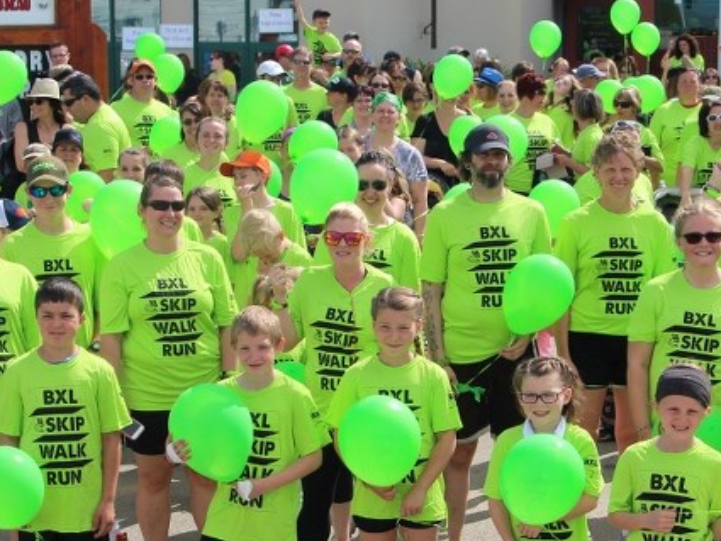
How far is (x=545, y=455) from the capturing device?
477 cm

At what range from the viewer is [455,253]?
652 cm

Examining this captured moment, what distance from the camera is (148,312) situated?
21.2 feet

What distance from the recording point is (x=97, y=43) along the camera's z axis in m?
13.8

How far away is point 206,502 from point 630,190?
239cm

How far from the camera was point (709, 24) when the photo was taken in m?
26.3

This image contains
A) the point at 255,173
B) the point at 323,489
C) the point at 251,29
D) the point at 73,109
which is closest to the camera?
the point at 323,489

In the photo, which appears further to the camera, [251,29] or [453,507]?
[251,29]

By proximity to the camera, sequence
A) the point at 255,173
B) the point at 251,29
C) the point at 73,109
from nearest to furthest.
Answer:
the point at 255,173 → the point at 73,109 → the point at 251,29

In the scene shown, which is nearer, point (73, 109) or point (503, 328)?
point (503, 328)

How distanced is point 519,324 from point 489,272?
17.0 inches

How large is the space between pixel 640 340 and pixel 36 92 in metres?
5.52

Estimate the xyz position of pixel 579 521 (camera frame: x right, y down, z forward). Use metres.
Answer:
(0.79, 0.91, 5.16)

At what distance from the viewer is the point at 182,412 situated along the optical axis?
5366 millimetres

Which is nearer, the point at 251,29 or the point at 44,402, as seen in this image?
the point at 44,402

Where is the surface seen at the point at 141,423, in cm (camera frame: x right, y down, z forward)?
(-98, 69, 654)

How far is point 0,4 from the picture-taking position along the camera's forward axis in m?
13.7

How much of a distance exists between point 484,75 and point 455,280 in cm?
503

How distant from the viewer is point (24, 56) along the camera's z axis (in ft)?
45.1

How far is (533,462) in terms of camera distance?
476 cm

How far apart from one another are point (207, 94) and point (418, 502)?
240 inches

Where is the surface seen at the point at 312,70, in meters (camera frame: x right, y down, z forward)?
(-0.42, -1.79, 13.04)

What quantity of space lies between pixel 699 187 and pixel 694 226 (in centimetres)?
427
